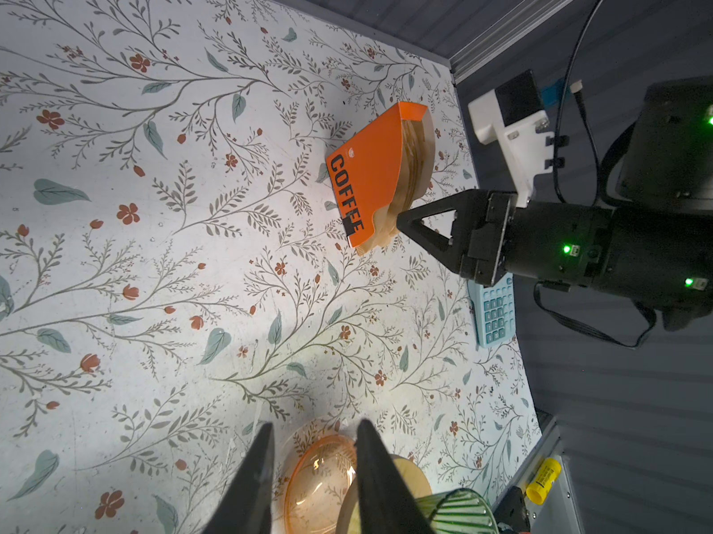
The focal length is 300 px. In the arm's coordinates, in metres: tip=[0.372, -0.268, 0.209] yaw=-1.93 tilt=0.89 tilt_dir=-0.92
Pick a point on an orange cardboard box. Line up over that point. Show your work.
Orange cardboard box: pixel (369, 176)
Spot straight below the gripper: (182, 385)
Gap right in the image ≈ 0.158 m
Gap up in the image ≈ 0.198 m
Image right, in the arm's axes = (cos(yaw), sin(yaw)) = (cos(-1.93), sin(-1.93)) = (-0.352, -0.936)
Image up, in the arm's axes = (-sin(yaw), cos(yaw)) = (0.936, -0.352)
Move = gap right × image right + gap up × image up = 0.158 × (-0.352, -0.936) + 0.198 × (0.936, -0.352) = (0.130, -0.218) m
Target = tip + move = (0.372, -0.268) + (0.130, -0.218) = (0.502, -0.486) m
Distance to move = √(0.130² + (-0.218)²) = 0.254 m
Lined up before moving (within 0.02 m)? 0.254 ≥ 0.02, so no
